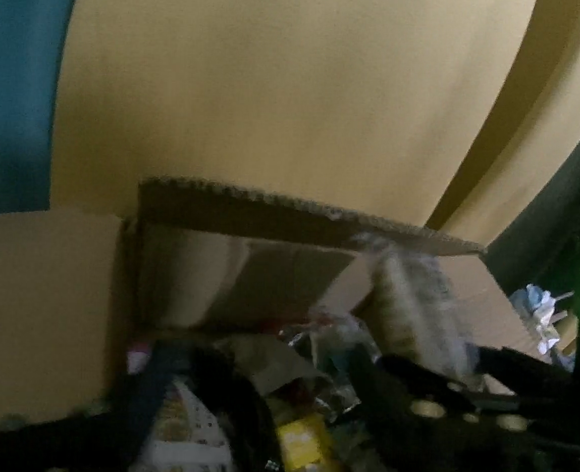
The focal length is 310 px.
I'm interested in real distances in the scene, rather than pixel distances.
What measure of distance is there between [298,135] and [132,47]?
115 millimetres

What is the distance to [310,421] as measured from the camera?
0.657ft

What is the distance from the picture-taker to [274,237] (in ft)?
0.789

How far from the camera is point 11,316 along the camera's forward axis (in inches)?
3.97

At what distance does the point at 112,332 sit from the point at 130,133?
111 mm

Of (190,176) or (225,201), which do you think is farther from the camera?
(190,176)

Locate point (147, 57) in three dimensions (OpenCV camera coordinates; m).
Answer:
(-0.069, -0.094, 0.129)

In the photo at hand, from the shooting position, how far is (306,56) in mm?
157

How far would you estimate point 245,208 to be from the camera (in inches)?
5.86

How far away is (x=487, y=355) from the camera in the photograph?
0.171 meters

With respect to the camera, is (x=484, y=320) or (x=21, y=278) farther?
(x=484, y=320)

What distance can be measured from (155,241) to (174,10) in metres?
0.160

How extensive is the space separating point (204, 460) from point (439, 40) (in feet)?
0.951

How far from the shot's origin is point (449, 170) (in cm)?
27.0

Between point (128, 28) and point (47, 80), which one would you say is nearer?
point (128, 28)

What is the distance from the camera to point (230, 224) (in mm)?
196

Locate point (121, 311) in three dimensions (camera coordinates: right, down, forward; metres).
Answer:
(-0.100, 0.043, 0.161)

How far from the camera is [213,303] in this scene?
0.275 metres

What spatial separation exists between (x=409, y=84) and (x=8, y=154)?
289 mm

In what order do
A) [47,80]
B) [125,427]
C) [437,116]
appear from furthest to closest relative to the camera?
[437,116] → [47,80] → [125,427]

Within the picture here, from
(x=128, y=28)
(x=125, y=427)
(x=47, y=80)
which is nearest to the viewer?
(x=125, y=427)

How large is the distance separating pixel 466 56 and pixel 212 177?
0.215 metres

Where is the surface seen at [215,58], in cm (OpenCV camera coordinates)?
(-3.7, -9.6, 14.2)
